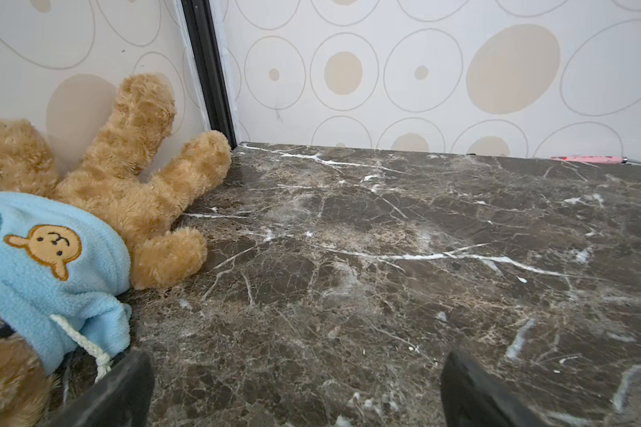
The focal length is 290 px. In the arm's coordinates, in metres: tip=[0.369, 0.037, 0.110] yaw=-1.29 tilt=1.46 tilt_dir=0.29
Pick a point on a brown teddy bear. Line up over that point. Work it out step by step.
Brown teddy bear: at (19, 259)
Going straight down, the gripper lands: below the picture
Gap right in the picture ≈ -0.166 m
Gap up in the picture ≈ 0.075 m
Picture right, in the arm's axes = (cos(yaw), sin(yaw)) = (cos(-1.29), sin(-1.29)) = (0.277, -0.961)
Picture up, in the arm's axes = (-sin(yaw), cos(yaw)) = (0.961, 0.277)
Move = gap right × picture right + gap up × picture up = -0.166 × (0.277, -0.961) + 0.075 × (0.961, 0.277) = (0.026, 0.180) m
New position = tip + move = (0.369, 0.037) + (0.026, 0.180) = (0.395, 0.217) m
Distance to move = √(0.026² + 0.180²) = 0.182 m
Lined up already (within 0.02 m)? 0.182 ≥ 0.02, so no
